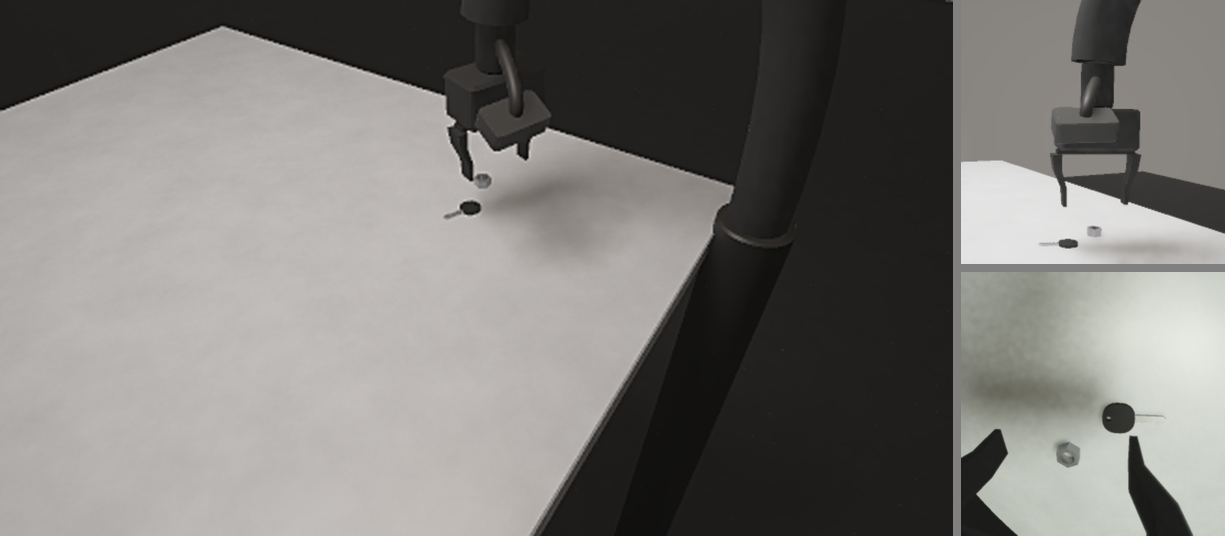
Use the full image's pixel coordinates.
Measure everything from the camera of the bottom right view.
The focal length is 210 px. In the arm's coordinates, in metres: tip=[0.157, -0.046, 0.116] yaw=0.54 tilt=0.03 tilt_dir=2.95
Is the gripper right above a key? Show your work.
Key: at (1126, 418)
Where the gripper would land: (1080, 406)
Gap right in the image ≈ 0.036 m
Gap up in the image ≈ -0.008 m
Image right, in the arm's axes = (cos(yaw), sin(yaw)) = (cos(0.54), sin(0.54)) = (0.858, 0.514)
Image up, in the arm's axes = (-sin(yaw), cos(yaw)) = (-0.514, 0.858)
Move = gap right × image right + gap up × image up = 0.036 × (0.858, 0.514) + (-0.008) × (-0.514, 0.858) = (0.035, 0.012) m
New position = tip + move = (0.157, -0.046) + (0.035, 0.012) = (0.192, -0.034) m
Distance to move = √(0.035² + 0.012²) = 0.037 m
Lined up (within 0.02 m)? 0.037 ≥ 0.02, so no
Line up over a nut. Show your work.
Nut: at (1066, 458)
Where the gripper would land: (1080, 406)
Gap right in the image ≈ -0.016 m
Gap up in the image ≈ -0.052 m
Image right, in the arm's axes = (cos(yaw), sin(yaw)) = (cos(0.54), sin(0.54)) = (0.858, 0.514)
Image up, in the arm's axes = (-sin(yaw), cos(yaw)) = (-0.514, 0.858)
Move = gap right × image right + gap up × image up = -0.016 × (0.858, 0.514) + (-0.052) × (-0.514, 0.858) = (0.013, -0.053) m
New position = tip + move = (0.157, -0.046) + (0.013, -0.053) = (0.170, -0.099) m
Distance to move = √(0.013² + (-0.053)²) = 0.055 m
Lined up to begin with (within 0.02 m)? 0.055 ≥ 0.02, so no
